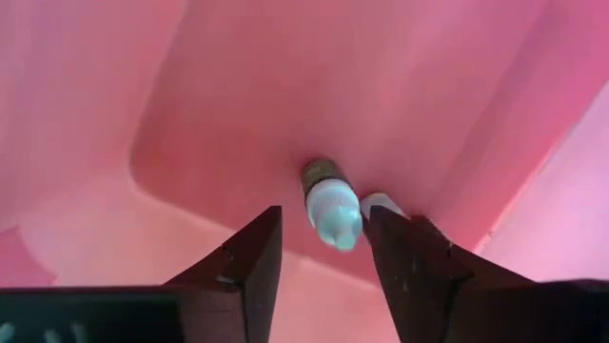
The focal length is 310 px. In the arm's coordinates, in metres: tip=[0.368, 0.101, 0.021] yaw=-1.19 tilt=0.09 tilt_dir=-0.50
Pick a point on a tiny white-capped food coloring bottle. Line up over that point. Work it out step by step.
Tiny white-capped food coloring bottle: at (332, 204)
Where the gripper would land: (333, 225)
Error right in the image ≈ -0.002 m
Error up in the image ≈ 0.011 m
Image right, in the arm's axes = (cos(yaw), sin(yaw)) = (cos(-1.19), sin(-1.19)) = (0.372, -0.928)
Image up, in the arm's axes = (-sin(yaw), cos(yaw)) = (0.928, 0.372)
Move = error right × image right + error up × image up = -0.002 × (0.372, -0.928) + 0.011 × (0.928, 0.372) = (0.009, 0.006) m
Target = tip + move = (0.368, 0.101) + (0.009, 0.006) = (0.377, 0.107) m
Distance to move = √(0.009² + 0.006²) = 0.011 m
Lined up before the move (within 0.02 m)? 0.011 < 0.02, so yes
